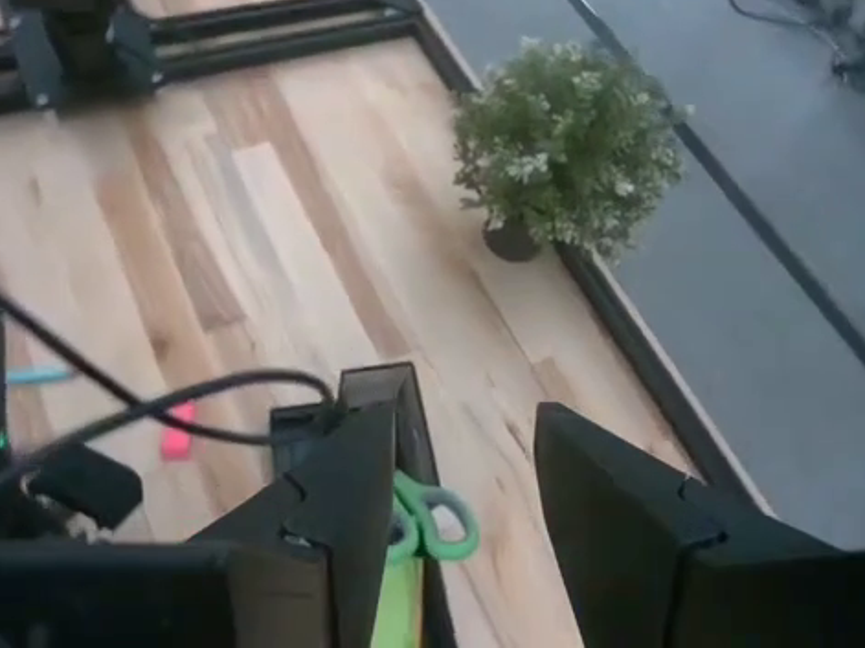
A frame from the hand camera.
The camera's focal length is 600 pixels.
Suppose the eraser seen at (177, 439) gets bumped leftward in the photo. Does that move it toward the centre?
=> no
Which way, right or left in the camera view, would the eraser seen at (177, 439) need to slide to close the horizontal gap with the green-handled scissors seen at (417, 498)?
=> right
